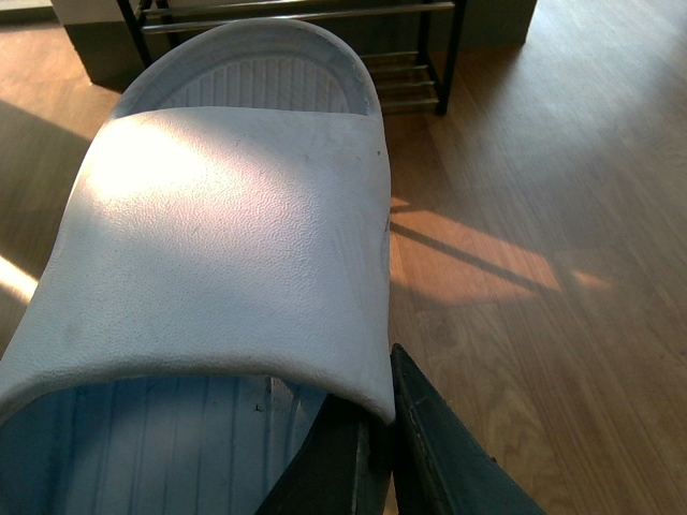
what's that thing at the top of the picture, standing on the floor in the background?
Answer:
it's a rack with dark legs and metal bars, probably a shoe rack.
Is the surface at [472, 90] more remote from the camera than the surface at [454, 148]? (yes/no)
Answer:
yes
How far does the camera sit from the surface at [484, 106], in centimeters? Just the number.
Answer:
83.3
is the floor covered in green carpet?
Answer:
no, the floor is brown and looks like wood planks.
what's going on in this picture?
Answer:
a dark gripper is holding up a pale slide sandal above a sunlit wood-look floor, with a rack in the background.
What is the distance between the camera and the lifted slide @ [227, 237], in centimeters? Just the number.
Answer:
8.0
